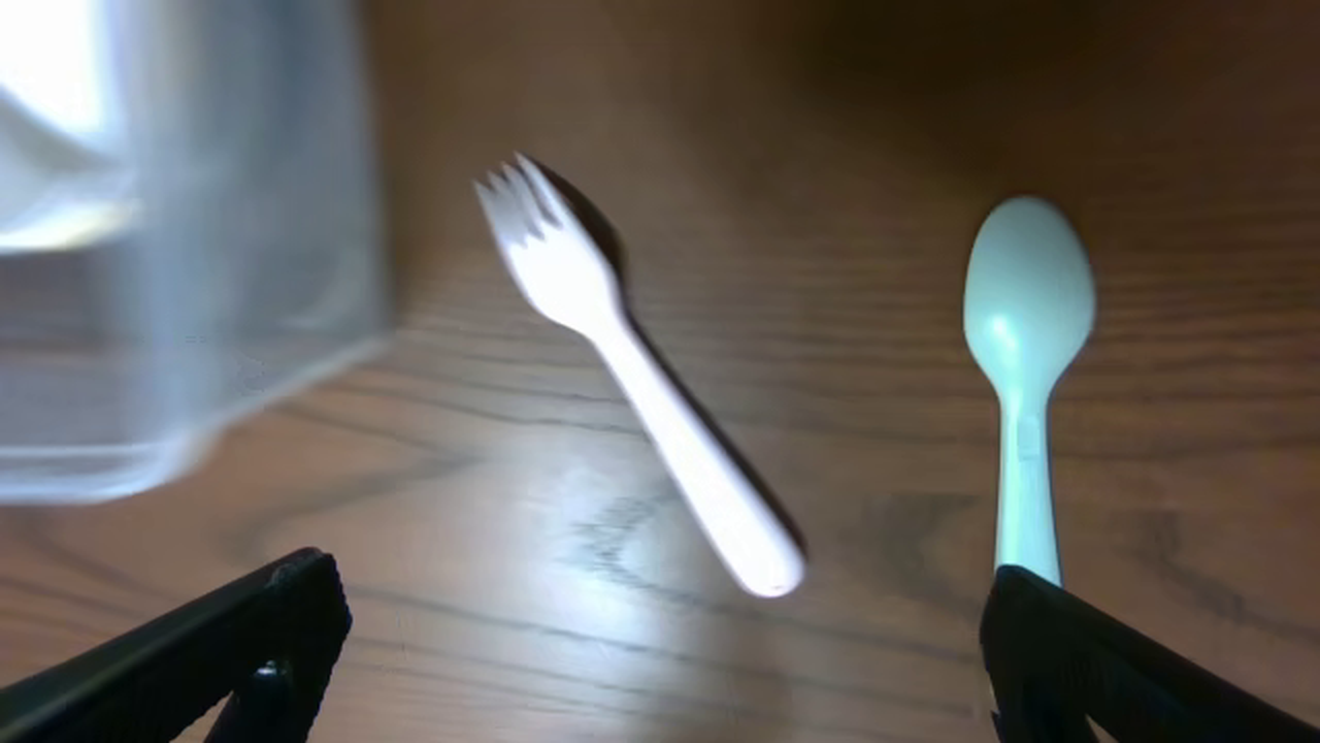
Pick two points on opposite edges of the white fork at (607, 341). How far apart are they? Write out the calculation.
True span ≈ 16.1 cm
Endpoints: (495, 173), (778, 595)
Apparent span = √((778 − 495)² + (595 − 173)²) = 508 px
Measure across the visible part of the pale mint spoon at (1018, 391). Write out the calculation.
True span ≈ 10.9 cm
Endpoints: (997, 565), (1042, 200)
Apparent span = √((1042 − 997)² + (565 − 200)²) = 368 px
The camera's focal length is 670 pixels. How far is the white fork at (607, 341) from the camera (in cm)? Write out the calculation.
Distance from the camera = focal length × true span ÷ apparent span = 670 × 16.1 ÷ 508 = 21.2 cm
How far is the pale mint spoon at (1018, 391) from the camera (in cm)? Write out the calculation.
Distance from the camera = focal length × true span ÷ apparent span = 670 × 10.9 ÷ 368 = 19.8 cm
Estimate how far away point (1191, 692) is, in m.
0.061
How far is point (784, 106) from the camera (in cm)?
18.8
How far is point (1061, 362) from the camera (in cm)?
18.5
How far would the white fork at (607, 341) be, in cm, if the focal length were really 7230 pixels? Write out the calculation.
Distance from the camera = focal length × true span ÷ apparent span = 7230 × 16.1 ÷ 508 = 229.1 cm
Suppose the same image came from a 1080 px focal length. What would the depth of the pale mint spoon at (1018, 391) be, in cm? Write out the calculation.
Distance from the camera = focal length × true span ÷ apparent span = 1080 × 10.9 ÷ 368 = 32.0 cm
